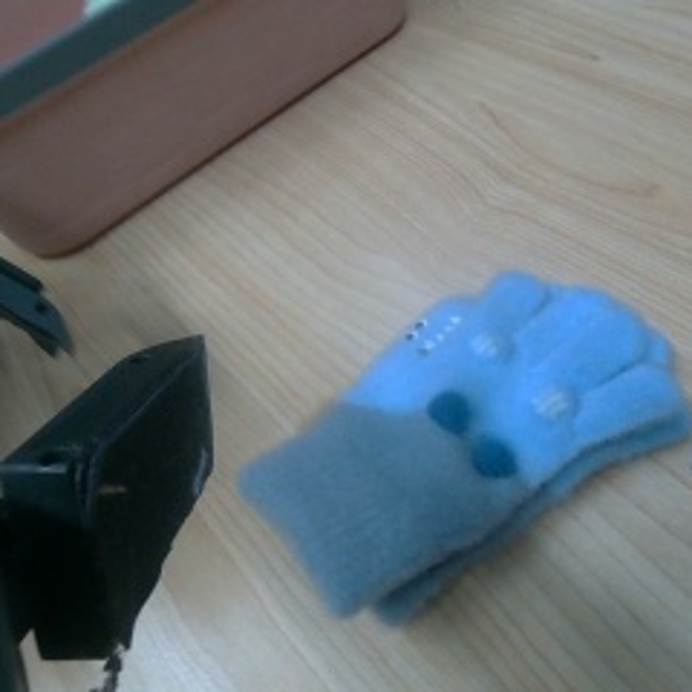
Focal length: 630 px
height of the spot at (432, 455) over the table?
It's 1.9 centimetres up.
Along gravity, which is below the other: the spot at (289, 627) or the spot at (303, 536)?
The spot at (289, 627) is lower.
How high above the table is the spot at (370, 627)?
Its height is 0.0 centimetres.
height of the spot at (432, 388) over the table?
It's 1.8 centimetres up.
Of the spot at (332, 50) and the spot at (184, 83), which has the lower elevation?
It's the spot at (332, 50).
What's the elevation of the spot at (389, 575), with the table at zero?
It's 2.1 centimetres up.
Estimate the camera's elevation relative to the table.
The camera is at 19.6 centimetres.
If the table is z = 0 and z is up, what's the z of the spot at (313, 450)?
It's 2.4 centimetres up.
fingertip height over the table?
The tips are 9.8 centimetres up.
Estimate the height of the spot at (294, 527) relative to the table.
It's 2.6 centimetres up.
